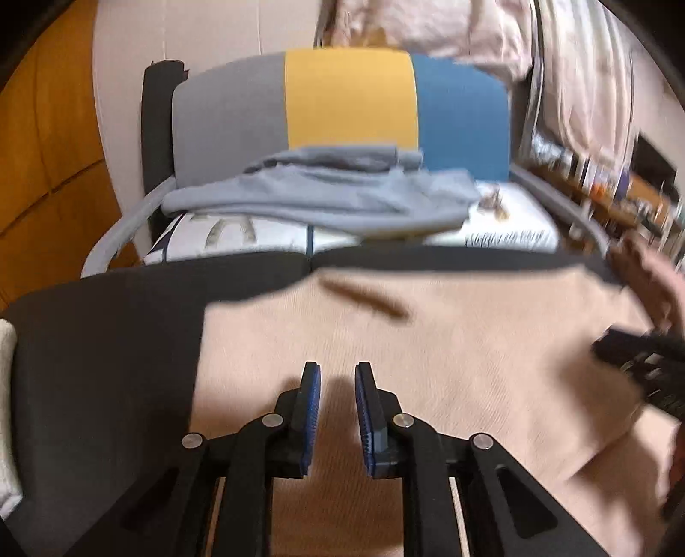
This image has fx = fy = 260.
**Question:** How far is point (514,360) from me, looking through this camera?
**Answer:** 0.139 metres.

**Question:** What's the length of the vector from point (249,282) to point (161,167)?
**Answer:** 0.802 metres.

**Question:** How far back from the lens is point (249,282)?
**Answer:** 0.247 metres.

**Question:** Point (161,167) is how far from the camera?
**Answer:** 0.674 metres.

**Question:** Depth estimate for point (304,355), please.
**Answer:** 0.157 metres.

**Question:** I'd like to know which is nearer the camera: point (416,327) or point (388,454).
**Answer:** Point (388,454).

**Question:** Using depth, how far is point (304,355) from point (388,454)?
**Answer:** 0.097 metres.

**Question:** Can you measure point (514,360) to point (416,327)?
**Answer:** 0.072 metres.

